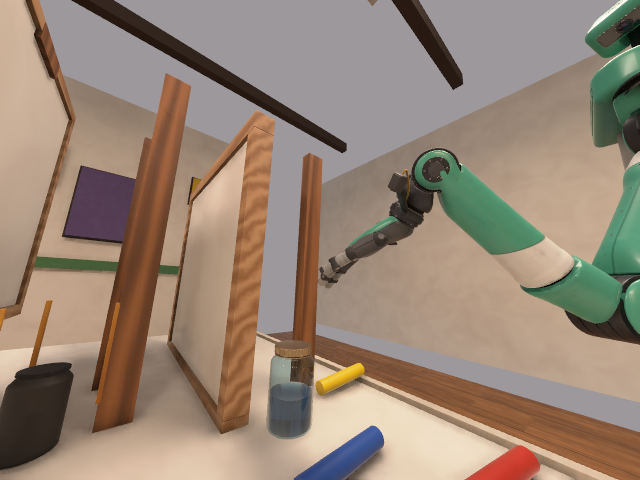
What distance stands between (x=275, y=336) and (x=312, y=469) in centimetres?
469.0

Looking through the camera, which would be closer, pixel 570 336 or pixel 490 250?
pixel 490 250

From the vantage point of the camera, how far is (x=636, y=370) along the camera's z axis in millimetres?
2389

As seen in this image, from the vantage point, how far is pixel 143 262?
510 millimetres

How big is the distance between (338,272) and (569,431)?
9.027ft

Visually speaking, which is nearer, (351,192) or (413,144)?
(413,144)

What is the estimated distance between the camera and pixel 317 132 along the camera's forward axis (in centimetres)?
389.7

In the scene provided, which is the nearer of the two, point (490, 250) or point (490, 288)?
point (490, 250)

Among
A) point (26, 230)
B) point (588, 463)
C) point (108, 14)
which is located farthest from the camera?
point (108, 14)

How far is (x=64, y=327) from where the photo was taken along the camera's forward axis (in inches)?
112.89

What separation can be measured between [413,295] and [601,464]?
2.904 meters

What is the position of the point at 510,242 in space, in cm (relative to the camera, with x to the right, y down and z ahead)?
(30.0, 0.4, 35.6)

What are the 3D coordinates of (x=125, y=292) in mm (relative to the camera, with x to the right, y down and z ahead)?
(-417, 113, 485)

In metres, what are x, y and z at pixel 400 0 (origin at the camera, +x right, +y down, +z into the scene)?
(0.728, -2.165, 2.042)

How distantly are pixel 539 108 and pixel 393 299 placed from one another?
3839 mm

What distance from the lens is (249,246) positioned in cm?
52.4

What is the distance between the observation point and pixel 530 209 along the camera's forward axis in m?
3.237

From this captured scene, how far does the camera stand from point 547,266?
0.344 m

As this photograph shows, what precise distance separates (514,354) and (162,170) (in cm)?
438.3

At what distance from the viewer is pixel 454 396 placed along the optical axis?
2322mm

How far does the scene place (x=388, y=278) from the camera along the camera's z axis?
15.793 feet

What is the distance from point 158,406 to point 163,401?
2.3 centimetres

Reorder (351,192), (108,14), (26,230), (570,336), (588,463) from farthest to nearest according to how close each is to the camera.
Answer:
(351,192) > (570,336) > (108,14) > (588,463) > (26,230)
